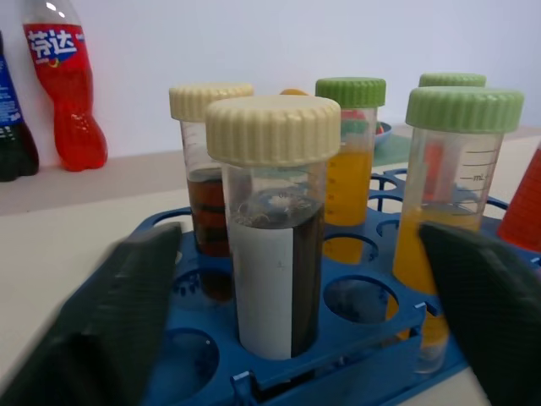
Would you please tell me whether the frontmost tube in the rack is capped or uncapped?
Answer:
Capped and upright
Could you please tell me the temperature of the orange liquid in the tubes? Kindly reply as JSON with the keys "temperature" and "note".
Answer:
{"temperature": null, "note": "The temperature of the liquid can't be told from a photo."}
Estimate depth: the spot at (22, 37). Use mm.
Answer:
416
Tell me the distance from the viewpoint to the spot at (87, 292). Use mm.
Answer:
61
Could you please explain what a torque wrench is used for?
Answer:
A torque wrench is used to tighten nuts and bolts to a specific torque.
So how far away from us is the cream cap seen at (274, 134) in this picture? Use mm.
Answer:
80
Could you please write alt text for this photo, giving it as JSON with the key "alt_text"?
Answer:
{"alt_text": "Clear plastic tubes with cream and green caps, holding dark and orange liquids, stand in a blue rack on a pale table, with soda bottles in the background."}
